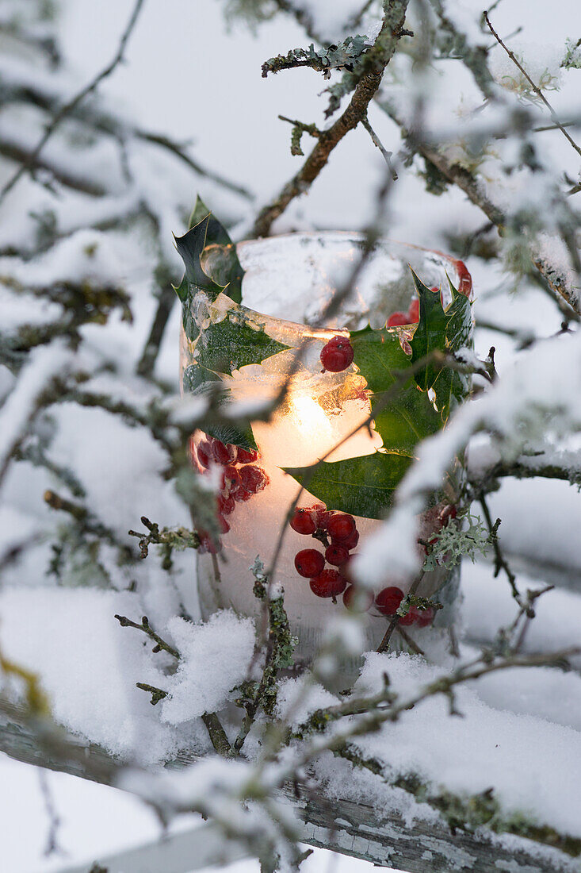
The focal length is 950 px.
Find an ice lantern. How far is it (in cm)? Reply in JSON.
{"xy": [323, 418], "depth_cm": 32.5}
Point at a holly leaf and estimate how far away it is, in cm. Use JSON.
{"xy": [382, 380], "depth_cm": 31.4}
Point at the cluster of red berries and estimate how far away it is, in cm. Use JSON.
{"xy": [340, 557], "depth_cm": 32.9}
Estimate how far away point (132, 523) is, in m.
0.485
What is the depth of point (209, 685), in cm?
32.9
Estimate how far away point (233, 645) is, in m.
0.338
